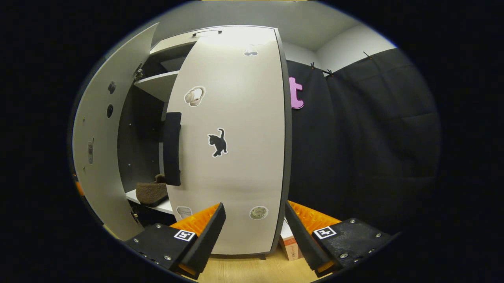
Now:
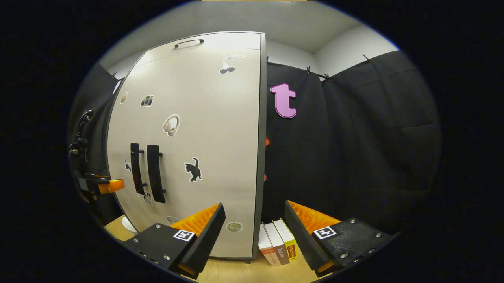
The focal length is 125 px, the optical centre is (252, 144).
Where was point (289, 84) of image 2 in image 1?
[295, 77]
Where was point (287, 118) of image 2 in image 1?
[295, 108]
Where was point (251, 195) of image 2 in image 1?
[279, 172]
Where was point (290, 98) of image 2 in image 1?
[297, 90]
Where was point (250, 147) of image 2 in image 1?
[278, 121]
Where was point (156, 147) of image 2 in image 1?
[179, 115]
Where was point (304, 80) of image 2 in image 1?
[309, 75]
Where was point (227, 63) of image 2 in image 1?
[250, 48]
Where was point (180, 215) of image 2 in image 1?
[195, 204]
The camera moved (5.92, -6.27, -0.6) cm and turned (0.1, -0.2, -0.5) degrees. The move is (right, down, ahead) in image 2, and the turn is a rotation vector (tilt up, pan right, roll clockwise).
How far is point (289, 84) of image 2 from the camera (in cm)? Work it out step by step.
Match in image 1: (295, 77)
Lens distortion: too large to triangulate
Estimated depth ≈ 72.7 cm
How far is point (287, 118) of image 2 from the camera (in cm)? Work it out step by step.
Match in image 1: (295, 108)
Lens distortion: too large to triangulate
Estimated depth ≈ 71.0 cm
